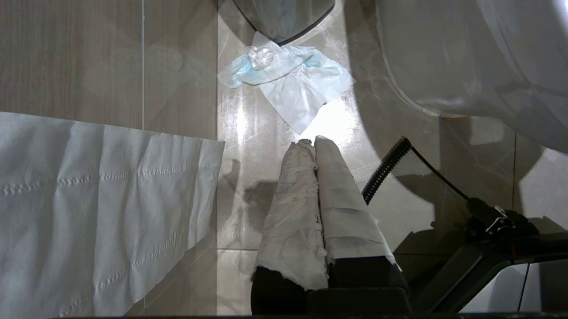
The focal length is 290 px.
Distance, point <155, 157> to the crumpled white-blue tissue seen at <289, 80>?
44.5 centimeters.
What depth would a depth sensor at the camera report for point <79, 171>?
11.8 centimeters.
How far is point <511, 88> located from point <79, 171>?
32.4 centimeters.
